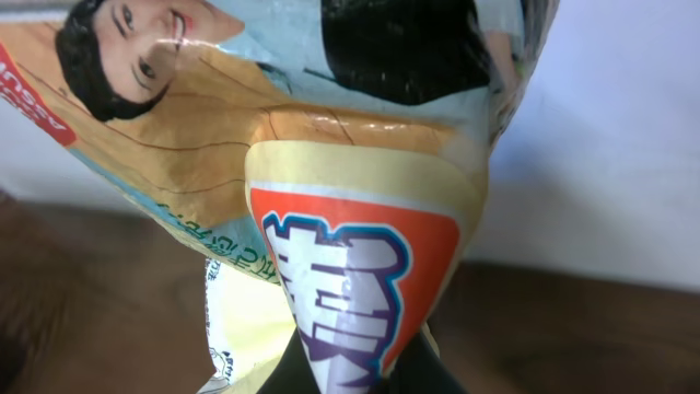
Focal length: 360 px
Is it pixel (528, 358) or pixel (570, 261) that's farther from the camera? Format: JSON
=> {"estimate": "pixel (570, 261)"}
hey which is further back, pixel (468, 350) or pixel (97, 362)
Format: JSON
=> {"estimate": "pixel (97, 362)"}
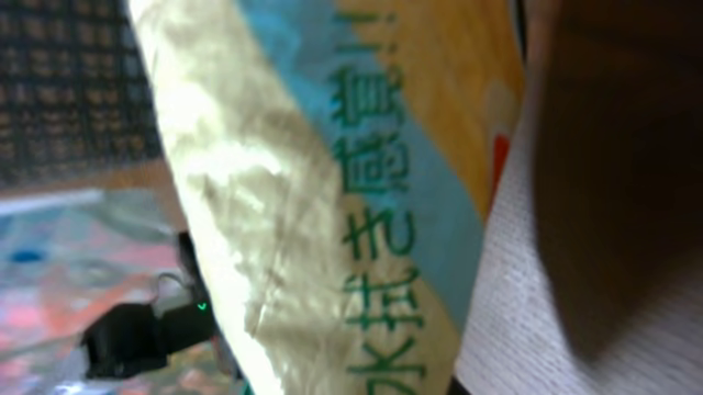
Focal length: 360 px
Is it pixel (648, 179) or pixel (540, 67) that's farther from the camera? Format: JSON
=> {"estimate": "pixel (540, 67)"}
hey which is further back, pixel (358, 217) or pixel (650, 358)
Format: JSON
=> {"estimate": "pixel (650, 358)"}
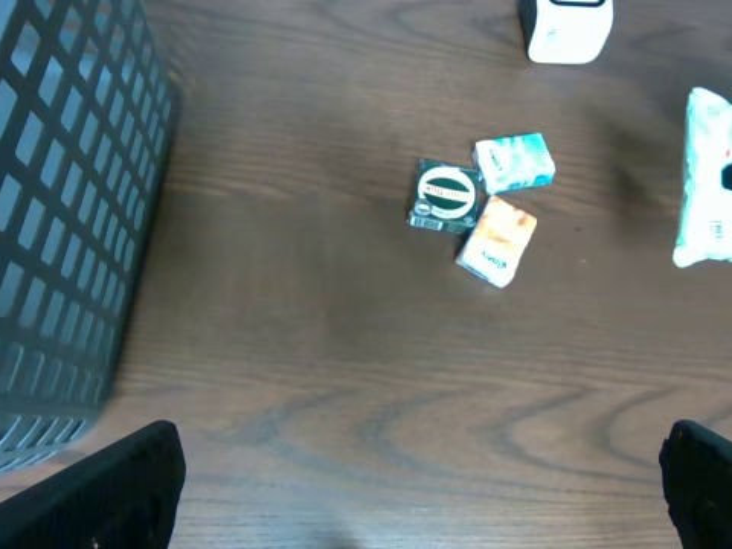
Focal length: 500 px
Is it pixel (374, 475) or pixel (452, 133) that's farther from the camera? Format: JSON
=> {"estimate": "pixel (452, 133)"}
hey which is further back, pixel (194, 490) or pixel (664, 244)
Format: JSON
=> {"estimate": "pixel (664, 244)"}
